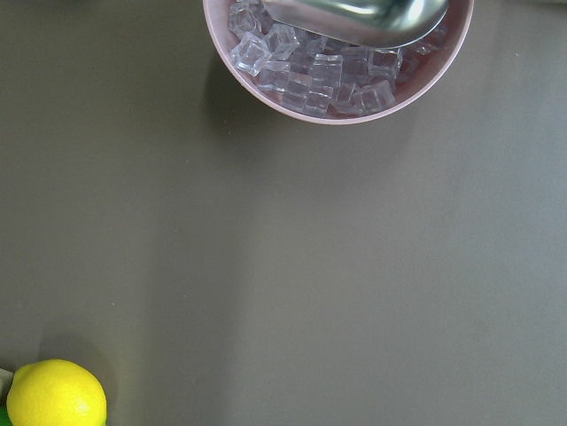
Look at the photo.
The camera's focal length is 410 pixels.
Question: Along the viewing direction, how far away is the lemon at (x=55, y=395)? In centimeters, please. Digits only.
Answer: 34.8

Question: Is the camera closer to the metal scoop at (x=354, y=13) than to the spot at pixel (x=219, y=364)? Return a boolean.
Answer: True

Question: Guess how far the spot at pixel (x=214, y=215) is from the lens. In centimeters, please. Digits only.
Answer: 40.0

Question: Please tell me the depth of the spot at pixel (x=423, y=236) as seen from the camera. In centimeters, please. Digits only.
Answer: 39.6

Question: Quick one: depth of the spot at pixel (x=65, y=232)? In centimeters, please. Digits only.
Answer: 40.2

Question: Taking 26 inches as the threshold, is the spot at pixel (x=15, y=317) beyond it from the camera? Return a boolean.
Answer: False

